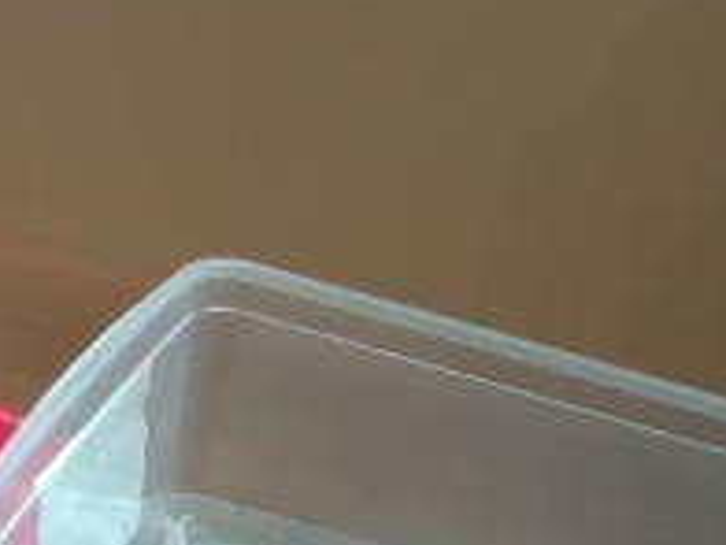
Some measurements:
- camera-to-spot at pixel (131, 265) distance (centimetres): 62.5
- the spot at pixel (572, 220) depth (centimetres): 58.1
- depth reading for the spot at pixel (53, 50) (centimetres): 58.8
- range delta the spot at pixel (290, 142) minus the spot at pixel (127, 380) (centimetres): 24.9
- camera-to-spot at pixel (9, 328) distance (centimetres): 53.9
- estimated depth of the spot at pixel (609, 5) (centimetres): 54.3
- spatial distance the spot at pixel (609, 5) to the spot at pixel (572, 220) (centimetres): 10.1
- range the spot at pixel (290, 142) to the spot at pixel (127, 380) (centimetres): 26.7
